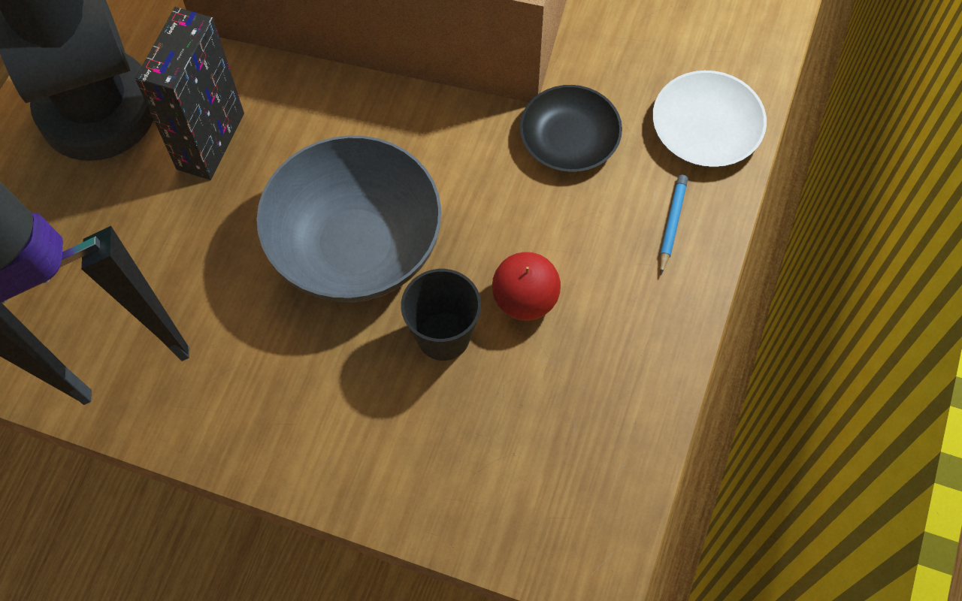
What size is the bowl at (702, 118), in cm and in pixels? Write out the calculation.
Physical size ≈ 12.1 cm
Opposite edges: (653, 118), (766, 118)
Size in pixels = 766 − 653 = 113 px
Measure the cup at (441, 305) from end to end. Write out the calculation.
Physical size ≈ 8.3 cm
Opposite edges: (422, 273), (466, 348)
Size in pixels = √((466 − 422)² + (348 − 273)²) = 87 px
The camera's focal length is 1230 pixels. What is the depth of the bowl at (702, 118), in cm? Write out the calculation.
Distance = focal length × physical size ÷ size in pixels = 1230 × 12.1 ÷ 113 = 131.7 cm
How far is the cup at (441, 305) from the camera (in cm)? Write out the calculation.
Distance = focal length × physical size ÷ size in pixels = 1230 × 8.3 ÷ 87 = 117.3 cm
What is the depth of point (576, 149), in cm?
132.0
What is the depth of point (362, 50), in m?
1.341
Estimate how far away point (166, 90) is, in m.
1.163
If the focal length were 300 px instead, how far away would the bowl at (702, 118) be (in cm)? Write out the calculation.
Distance = focal length × physical size ÷ size in pixels = 300 × 12.1 ÷ 113 = 32.1 cm
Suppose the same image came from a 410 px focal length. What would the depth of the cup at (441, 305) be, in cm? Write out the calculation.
Distance = focal length × physical size ÷ size in pixels = 410 × 8.3 ÷ 87 = 39.1 cm
